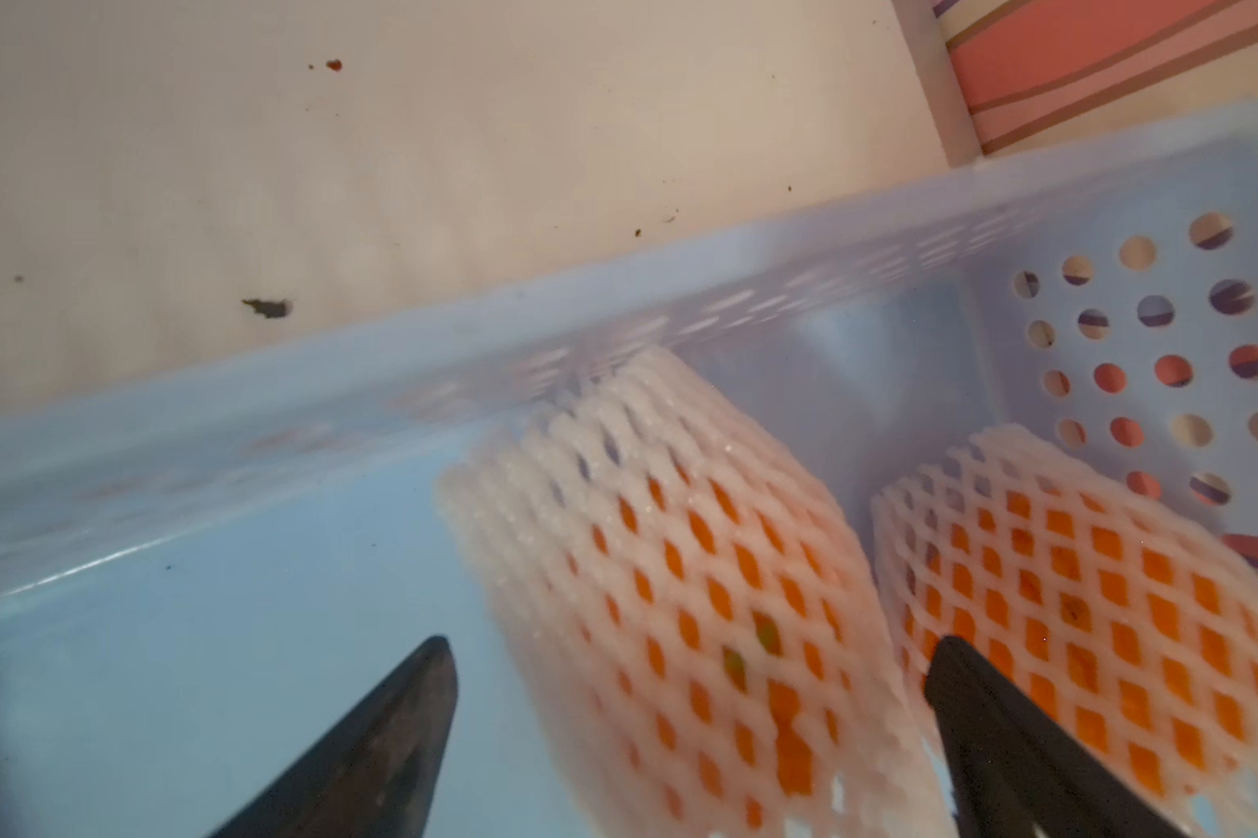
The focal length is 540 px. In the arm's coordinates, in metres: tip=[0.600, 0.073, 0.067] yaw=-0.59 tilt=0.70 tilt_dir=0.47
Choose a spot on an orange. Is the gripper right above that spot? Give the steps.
Orange: pixel (789, 724)
Going straight down, the gripper lands at: (692, 669)
Offset right in the image: about 0.009 m
Offset up in the image: about -0.003 m
Image right, in the arm's axes = (cos(yaw), sin(yaw)) = (cos(-0.59), sin(-0.59)) = (0.831, -0.556)
Image up, in the arm's axes = (-sin(yaw), cos(yaw)) = (0.556, 0.831)
Move = offset right * image right + offset up * image up = 0.009 * (0.831, -0.556) + (-0.003) * (0.556, 0.831) = (0.006, -0.007) m
New position = tip + move = (0.600, 0.073) + (0.006, -0.007) = (0.606, 0.066) m
Distance to move = sqrt(0.006^2 + (-0.007)^2) = 0.009 m
Lined up (within 0.02 m)? 0.009 < 0.02, so yes
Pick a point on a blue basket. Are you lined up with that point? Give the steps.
Blue basket: pixel (252, 426)
Going straight down, the gripper lands at: (692, 669)
Offset right in the image: about -0.057 m
Offset up in the image: about 0.039 m
Image right, in the arm's axes = (cos(yaw), sin(yaw)) = (cos(-0.59), sin(-0.59)) = (0.831, -0.556)
Image up, in the arm's axes = (-sin(yaw), cos(yaw)) = (0.556, 0.831)
Move = offset right * image right + offset up * image up = -0.057 * (0.831, -0.556) + 0.039 * (0.556, 0.831) = (-0.026, 0.064) m
New position = tip + move = (0.600, 0.073) + (-0.026, 0.064) = (0.574, 0.137) m
Distance to move = sqrt((-0.026)^2 + 0.064^2) = 0.069 m
Lined up (within 0.02 m)? 0.069 >= 0.02, so no
